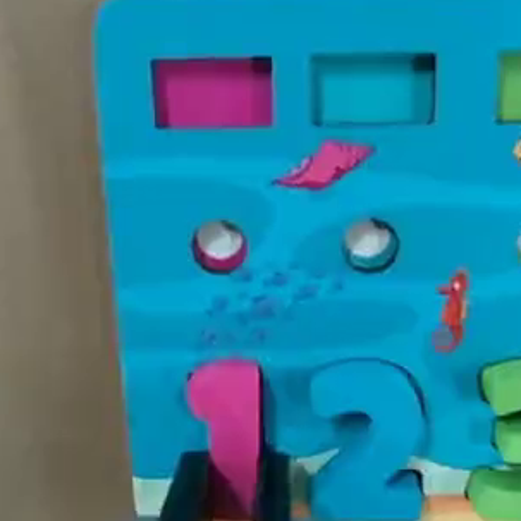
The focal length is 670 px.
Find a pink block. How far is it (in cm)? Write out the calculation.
Position in the image: (222, 387)
Edges: (223, 360), (223, 516)
Span in pixels = 516 - 360 = 156 px
Actual span ≈ 3.5 cm
Depth = focal length * actual span / span in pixels = 670 * 3.5 / 156 = 15.0 cm
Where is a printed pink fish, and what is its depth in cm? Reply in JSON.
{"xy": [336, 159], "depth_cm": 13.2}
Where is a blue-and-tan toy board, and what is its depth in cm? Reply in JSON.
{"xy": [497, 224], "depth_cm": 13.4}
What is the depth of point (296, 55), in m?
0.127
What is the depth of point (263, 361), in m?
0.144
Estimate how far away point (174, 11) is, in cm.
12.6
